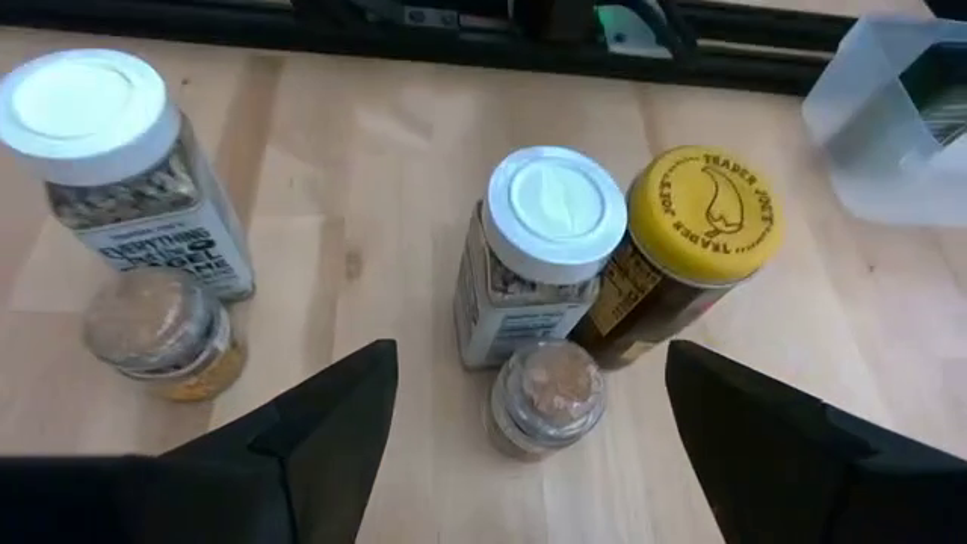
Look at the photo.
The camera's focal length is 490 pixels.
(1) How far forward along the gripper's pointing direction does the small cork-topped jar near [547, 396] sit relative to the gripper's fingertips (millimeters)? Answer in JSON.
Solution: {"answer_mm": 52}
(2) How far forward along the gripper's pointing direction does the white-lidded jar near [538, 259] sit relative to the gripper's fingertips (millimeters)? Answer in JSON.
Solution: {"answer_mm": 38}
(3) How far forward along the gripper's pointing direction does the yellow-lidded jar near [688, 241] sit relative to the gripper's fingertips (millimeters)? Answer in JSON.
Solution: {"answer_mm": 49}
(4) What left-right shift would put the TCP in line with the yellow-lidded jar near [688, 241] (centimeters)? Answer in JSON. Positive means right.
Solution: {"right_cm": 5.1}
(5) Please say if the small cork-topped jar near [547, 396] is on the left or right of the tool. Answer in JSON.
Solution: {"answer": "right"}
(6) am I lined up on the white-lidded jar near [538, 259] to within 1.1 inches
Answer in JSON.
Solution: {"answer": true}
